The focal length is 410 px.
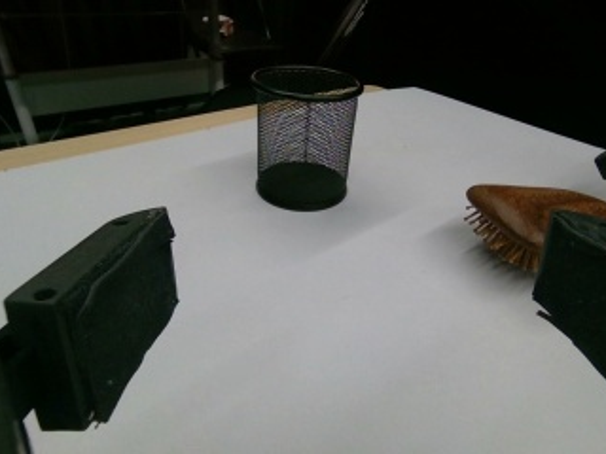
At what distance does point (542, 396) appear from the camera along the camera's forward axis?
0.213 m

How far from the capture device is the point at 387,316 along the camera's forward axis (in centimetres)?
25.6

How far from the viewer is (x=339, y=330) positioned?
0.246m

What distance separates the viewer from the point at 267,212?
1.139 feet

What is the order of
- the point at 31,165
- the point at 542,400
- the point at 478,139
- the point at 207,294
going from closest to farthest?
the point at 542,400 < the point at 207,294 < the point at 31,165 < the point at 478,139

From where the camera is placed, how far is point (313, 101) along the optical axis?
293 mm

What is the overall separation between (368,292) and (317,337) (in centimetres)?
5.3

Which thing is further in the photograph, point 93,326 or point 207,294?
point 207,294

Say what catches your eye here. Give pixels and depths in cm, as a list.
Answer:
- brush (534,214): 27.8 cm

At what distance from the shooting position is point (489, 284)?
286 millimetres

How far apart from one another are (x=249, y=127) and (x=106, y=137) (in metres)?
0.163

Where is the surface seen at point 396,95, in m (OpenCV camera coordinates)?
(0.152, -0.213, 0.656)

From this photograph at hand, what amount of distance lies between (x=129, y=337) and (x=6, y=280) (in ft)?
0.798

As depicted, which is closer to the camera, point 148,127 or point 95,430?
point 95,430

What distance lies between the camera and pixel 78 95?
1551 mm

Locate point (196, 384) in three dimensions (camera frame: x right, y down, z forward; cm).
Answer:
(-5.4, 8.0, 21.1)

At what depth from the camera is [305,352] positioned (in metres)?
0.231

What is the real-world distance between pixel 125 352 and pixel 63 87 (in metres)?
1.728
